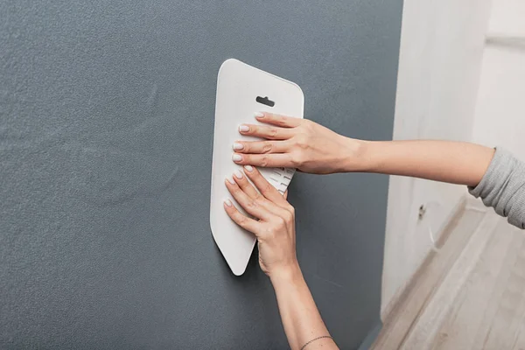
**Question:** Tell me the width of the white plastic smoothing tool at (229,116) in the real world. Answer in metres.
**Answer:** 0.114 metres

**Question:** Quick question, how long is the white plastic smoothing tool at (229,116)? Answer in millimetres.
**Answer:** 275 millimetres

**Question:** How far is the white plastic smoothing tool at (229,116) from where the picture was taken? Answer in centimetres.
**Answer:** 95.7 centimetres

